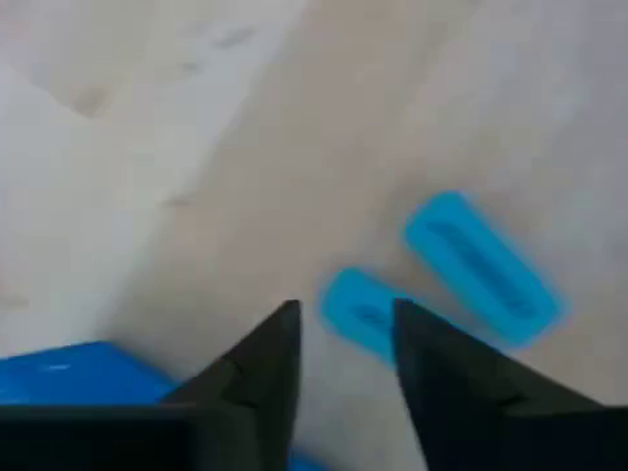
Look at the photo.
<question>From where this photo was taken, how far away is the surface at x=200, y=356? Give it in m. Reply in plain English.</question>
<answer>Seen from the camera, the surface at x=200, y=356 lies at a depth of 0.164 m.</answer>
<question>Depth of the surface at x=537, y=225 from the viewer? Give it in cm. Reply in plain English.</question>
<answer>The surface at x=537, y=225 lies at roughly 13.8 cm from the camera.</answer>
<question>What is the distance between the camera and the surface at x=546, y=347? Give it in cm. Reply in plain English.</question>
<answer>The surface at x=546, y=347 lies at roughly 14.3 cm from the camera.</answer>
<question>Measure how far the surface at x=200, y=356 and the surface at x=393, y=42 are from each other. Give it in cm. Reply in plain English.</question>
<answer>The surface at x=200, y=356 and the surface at x=393, y=42 are 13.2 cm apart.</answer>
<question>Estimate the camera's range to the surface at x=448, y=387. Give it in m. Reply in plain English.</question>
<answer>In this image, the depth of the surface at x=448, y=387 is roughly 0.073 m.</answer>
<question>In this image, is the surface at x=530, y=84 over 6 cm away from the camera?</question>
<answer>Yes.</answer>
